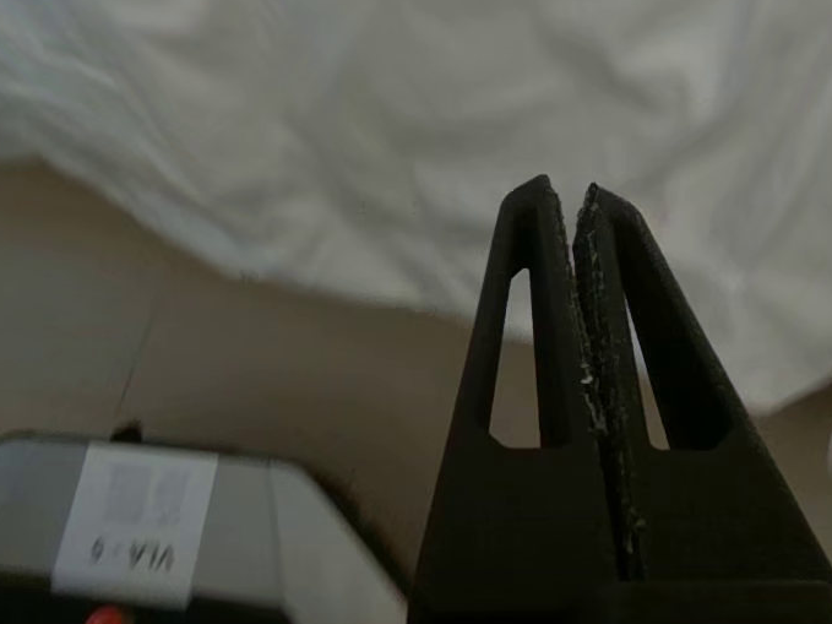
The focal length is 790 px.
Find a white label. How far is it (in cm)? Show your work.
Pixel: (146, 487)
Endpoints: (118, 597), (149, 449)
Size in the image = √((149 - 118)² + (597 - 449)²) = 151 px
Physical size ≈ 9.8 cm
Distance from the camera = focal length · physical size / size in the image = 790 · 9.8 / 151 = 51.3 cm
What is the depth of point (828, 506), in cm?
72.5
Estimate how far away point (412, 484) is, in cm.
79.2
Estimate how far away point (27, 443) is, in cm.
57.2
